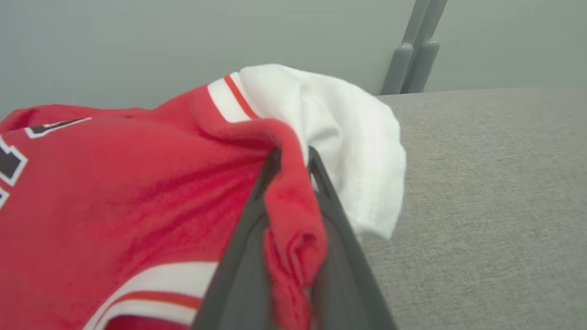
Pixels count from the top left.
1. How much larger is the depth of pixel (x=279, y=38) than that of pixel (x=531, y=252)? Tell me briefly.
My estimate is 0.311 metres.
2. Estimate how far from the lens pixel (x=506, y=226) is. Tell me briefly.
Around 0.195 metres.
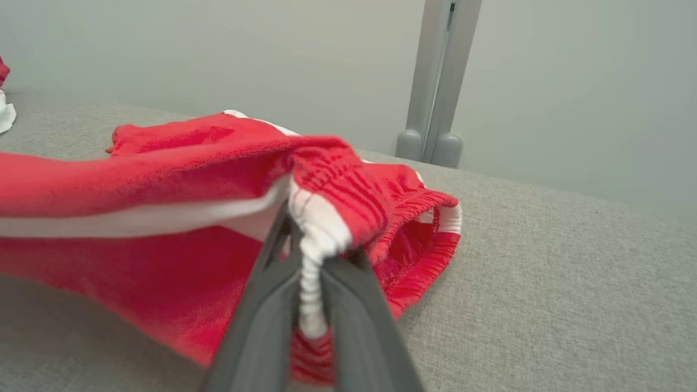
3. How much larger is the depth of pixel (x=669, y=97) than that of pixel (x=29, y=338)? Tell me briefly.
My estimate is 0.376 metres.
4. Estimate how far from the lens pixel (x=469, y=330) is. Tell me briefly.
Around 0.207 metres.
